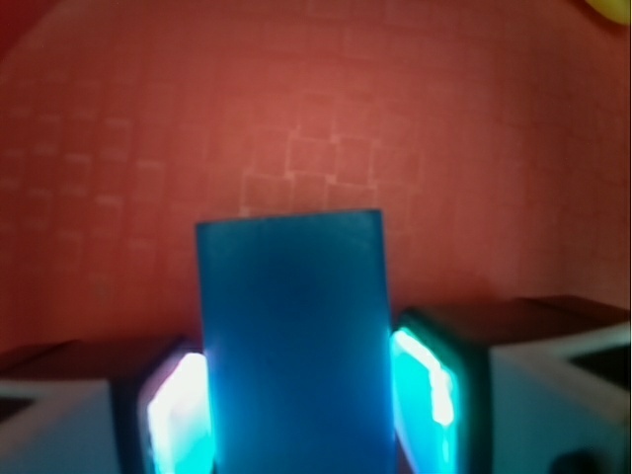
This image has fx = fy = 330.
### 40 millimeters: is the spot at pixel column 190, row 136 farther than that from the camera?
yep

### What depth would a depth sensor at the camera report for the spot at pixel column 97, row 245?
~74 millimeters

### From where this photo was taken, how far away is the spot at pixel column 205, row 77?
~73 millimeters

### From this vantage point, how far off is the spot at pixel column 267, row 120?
~73 millimeters

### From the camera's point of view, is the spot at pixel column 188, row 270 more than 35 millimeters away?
yep

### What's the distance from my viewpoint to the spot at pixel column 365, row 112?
~74 millimeters

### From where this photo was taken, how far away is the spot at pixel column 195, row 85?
~73 millimeters

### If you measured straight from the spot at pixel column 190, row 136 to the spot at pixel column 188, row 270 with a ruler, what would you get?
~30 millimeters

